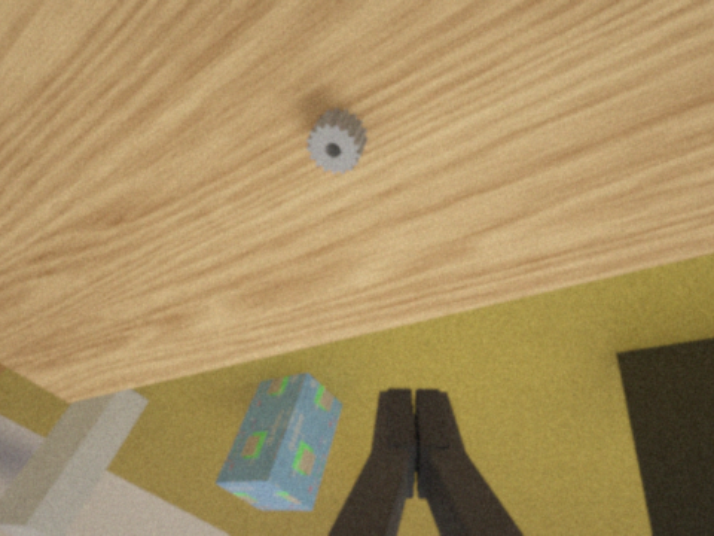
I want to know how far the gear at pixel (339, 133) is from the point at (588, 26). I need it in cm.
12.1 centimetres

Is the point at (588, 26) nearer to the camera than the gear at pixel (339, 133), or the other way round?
The point at (588, 26)

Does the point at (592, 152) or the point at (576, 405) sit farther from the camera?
The point at (576, 405)

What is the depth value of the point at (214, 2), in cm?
22.0 centimetres

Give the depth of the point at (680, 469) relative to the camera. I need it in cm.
116.5 centimetres

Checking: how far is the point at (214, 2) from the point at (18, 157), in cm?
21.2 centimetres

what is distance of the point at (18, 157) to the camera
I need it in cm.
33.1 centimetres

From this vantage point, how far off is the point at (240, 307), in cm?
39.8 centimetres

